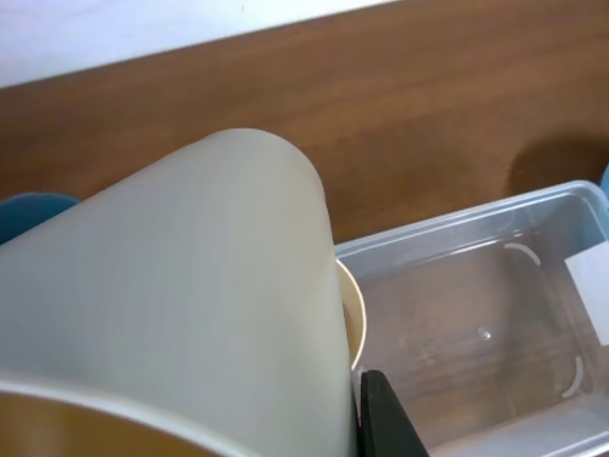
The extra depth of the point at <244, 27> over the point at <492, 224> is 14 centimeters.
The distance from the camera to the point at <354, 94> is 49 centimeters.
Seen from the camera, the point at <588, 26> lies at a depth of 51 centimeters.
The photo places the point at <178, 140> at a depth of 48 centimeters.
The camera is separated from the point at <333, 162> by 47 centimeters.
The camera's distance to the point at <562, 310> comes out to 41 centimeters.
